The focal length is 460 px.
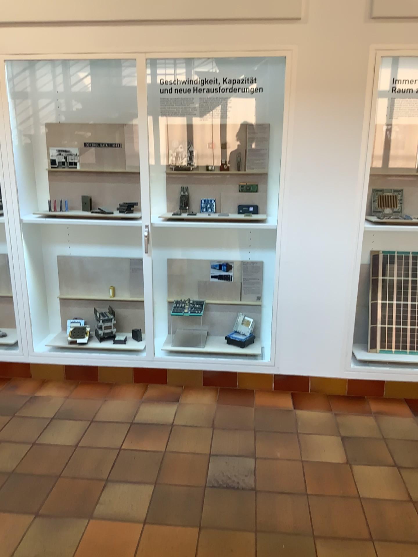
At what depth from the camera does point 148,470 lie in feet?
7.85

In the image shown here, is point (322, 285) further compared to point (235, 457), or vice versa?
point (322, 285)

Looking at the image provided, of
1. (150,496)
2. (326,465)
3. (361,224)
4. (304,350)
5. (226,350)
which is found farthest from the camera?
(226,350)

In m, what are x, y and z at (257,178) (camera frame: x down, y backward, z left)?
(-0.64, -3.18, -0.33)

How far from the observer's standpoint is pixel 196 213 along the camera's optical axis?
10.4 feet

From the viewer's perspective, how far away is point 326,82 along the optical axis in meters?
2.67

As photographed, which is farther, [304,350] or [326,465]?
[304,350]

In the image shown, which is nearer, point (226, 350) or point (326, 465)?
point (326, 465)

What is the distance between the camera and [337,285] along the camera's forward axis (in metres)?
2.97

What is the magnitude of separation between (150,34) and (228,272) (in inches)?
64.0

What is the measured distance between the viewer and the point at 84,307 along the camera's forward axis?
11.7 feet

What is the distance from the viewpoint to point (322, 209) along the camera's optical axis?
286cm

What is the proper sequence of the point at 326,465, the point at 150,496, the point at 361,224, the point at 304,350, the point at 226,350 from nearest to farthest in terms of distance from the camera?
the point at 150,496, the point at 326,465, the point at 361,224, the point at 304,350, the point at 226,350

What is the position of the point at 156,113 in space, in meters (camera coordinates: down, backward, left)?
(-1.10, -3.19, 0.35)

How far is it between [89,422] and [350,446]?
1.53m

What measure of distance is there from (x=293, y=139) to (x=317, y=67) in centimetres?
41

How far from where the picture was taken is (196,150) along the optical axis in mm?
3195

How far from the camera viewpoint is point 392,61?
3020 mm

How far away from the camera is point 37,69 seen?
314 centimetres

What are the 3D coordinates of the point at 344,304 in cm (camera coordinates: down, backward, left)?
(21, -300, -88)

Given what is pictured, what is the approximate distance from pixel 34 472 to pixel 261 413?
135 centimetres

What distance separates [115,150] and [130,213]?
461 millimetres

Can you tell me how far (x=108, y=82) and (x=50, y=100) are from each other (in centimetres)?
44
